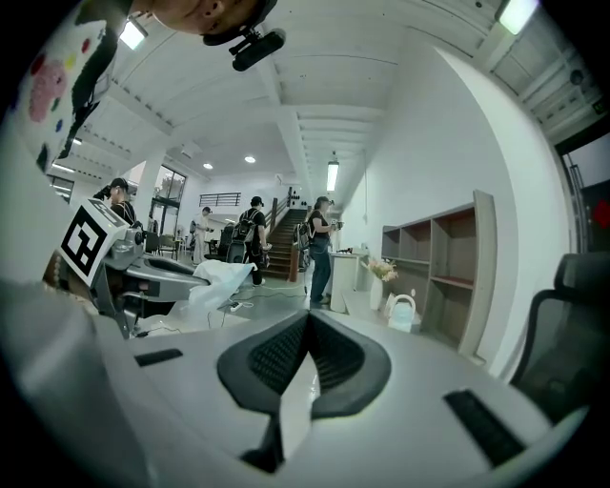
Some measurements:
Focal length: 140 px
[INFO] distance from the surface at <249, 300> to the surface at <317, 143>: 2.76 m.
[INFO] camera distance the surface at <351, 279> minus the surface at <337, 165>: -0.57 m.
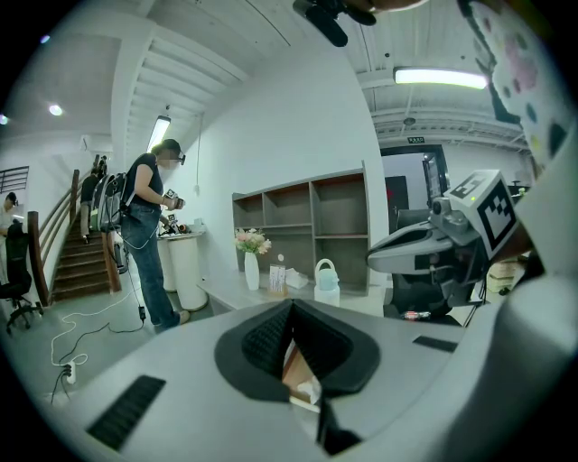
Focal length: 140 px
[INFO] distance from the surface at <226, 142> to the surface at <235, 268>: 1.28 m.
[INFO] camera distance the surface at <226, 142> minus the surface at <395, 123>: -0.55 m.
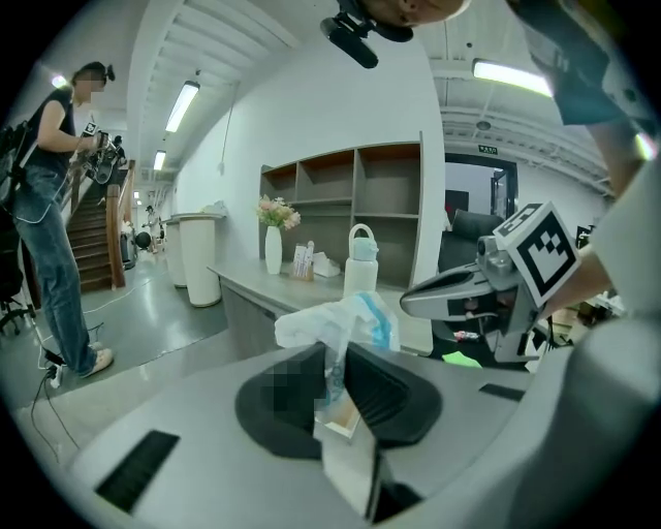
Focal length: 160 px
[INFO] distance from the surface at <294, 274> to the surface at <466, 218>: 0.97 m.
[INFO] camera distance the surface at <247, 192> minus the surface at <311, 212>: 0.29 m.
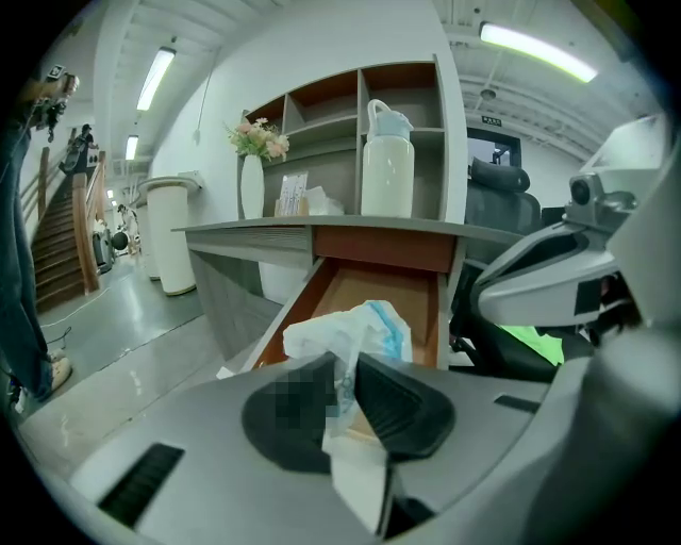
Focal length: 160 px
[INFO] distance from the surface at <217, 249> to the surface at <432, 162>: 0.73 m.
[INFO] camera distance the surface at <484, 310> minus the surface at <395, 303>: -0.17 m.
